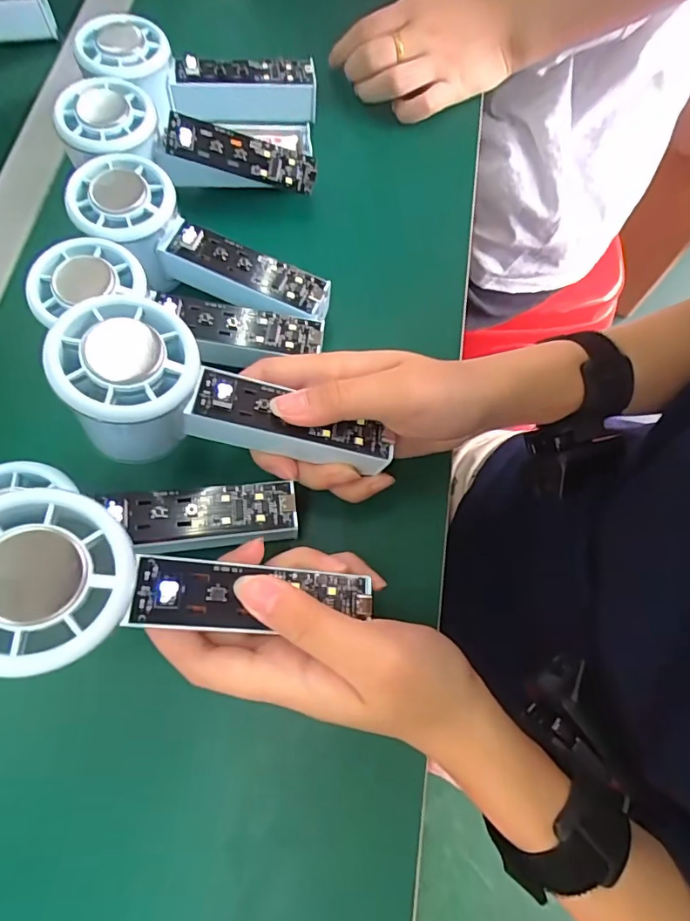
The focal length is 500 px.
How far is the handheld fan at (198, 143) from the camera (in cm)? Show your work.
Edges: (54, 114), (315, 166)
True span ≈ 17.0 cm
Span in the image = √((315 − 54)² + (166 − 114)²) = 266 px
Depth = focal length × true span ÷ span in the image = 500 × 17.0 ÷ 266 = 32.0 cm
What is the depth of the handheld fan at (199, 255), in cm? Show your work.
Edges: (86, 162), (322, 321)
True span ≈ 16.6 cm
Span in the image = √((322 − 86)² + (321 − 162)²) = 285 px
Depth = focal length × true span ÷ span in the image = 500 × 16.6 ÷ 285 = 29.1 cm
